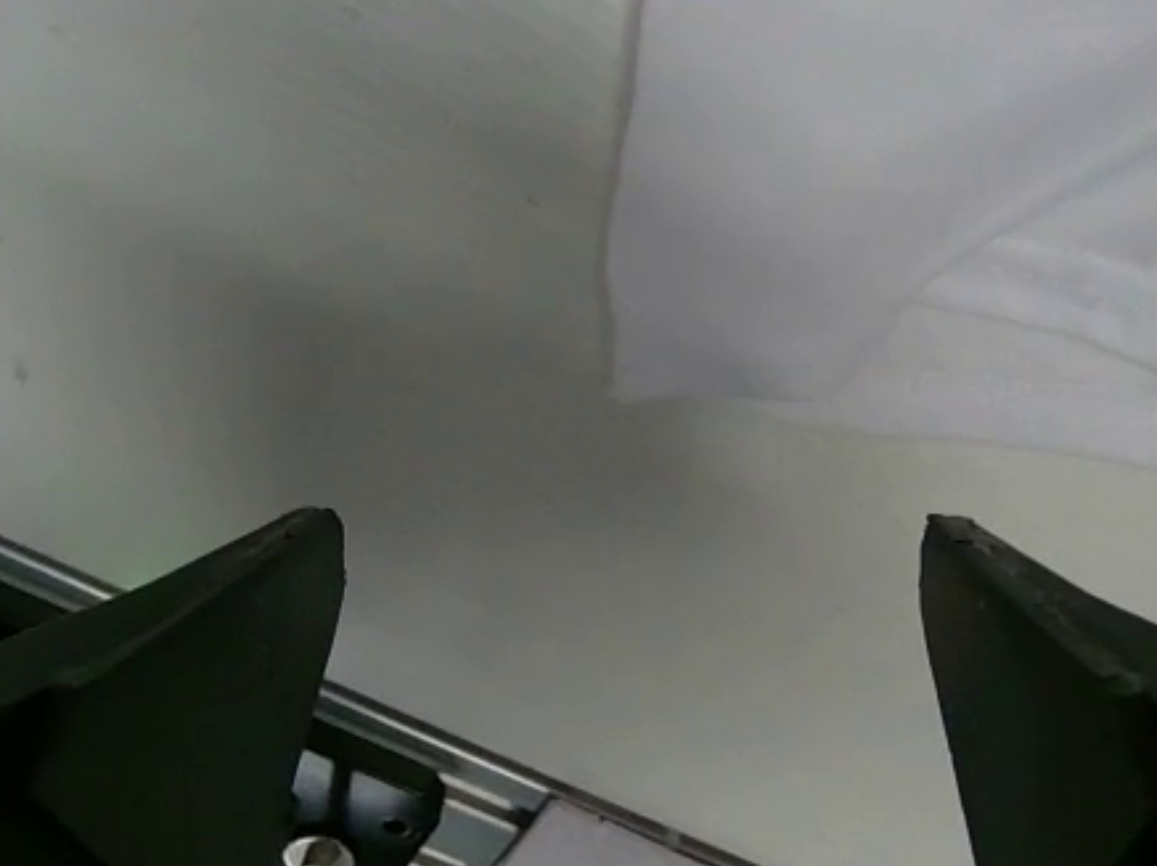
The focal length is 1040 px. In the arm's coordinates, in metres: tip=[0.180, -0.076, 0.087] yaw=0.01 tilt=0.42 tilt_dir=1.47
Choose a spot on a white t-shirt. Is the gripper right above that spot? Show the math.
White t-shirt: pixel (1081, 109)
Spot straight below the gripper: (622, 331)
Offset right in the image: about 0.088 m
Offset up in the image: about 0.046 m
Image right, in the arm's axes = (cos(yaw), sin(yaw)) = (cos(0.01), sin(0.01)) = (1.000, 0.010)
Image up, in the arm's axes = (-sin(yaw), cos(yaw)) = (-0.010, 1.000)
Move = offset right * image right + offset up * image up = 0.088 * (1.000, 0.010) + 0.046 * (-0.010, 1.000) = (0.088, 0.047) m
Target = tip + move = (0.180, -0.076) + (0.088, 0.047) = (0.268, -0.029) m
Length of the move = sqrt(0.088^2 + 0.047^2) = 0.100 m
Lined up (within 0.02 m)? 0.100 >= 0.02, so no
